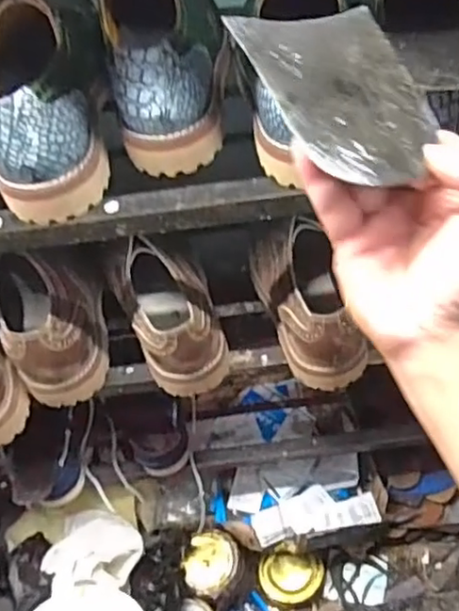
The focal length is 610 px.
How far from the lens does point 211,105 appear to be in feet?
1.724

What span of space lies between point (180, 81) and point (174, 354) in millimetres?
251

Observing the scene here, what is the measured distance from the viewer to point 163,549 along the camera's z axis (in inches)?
37.77

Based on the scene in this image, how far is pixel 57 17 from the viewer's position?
510 mm

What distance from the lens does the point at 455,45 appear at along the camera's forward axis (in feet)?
1.328

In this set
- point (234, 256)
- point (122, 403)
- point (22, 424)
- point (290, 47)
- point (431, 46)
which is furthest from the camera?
point (122, 403)

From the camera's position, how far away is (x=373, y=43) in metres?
0.334

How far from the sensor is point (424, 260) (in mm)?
298

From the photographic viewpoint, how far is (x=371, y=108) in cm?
30.8

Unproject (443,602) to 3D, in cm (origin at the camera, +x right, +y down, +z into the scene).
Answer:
(19.0, 26.5, 50.1)

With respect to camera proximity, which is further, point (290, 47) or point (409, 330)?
point (290, 47)

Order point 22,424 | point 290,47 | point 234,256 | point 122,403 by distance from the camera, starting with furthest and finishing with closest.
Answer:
point 122,403 > point 234,256 > point 22,424 > point 290,47

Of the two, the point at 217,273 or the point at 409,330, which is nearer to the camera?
the point at 409,330

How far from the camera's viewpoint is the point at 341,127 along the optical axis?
11.82 inches

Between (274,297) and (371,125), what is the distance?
36.9 cm

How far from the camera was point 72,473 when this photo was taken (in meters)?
0.849

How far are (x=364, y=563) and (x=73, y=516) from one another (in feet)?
1.536

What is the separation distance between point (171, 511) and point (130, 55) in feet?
2.211

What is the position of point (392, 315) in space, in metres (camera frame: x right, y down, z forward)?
(0.084, 0.006, 0.305)

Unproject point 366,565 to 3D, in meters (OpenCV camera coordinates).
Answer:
(0.229, 0.436, 0.967)

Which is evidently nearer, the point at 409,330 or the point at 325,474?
the point at 409,330

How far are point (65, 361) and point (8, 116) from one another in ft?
0.875

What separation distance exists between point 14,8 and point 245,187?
0.215 meters
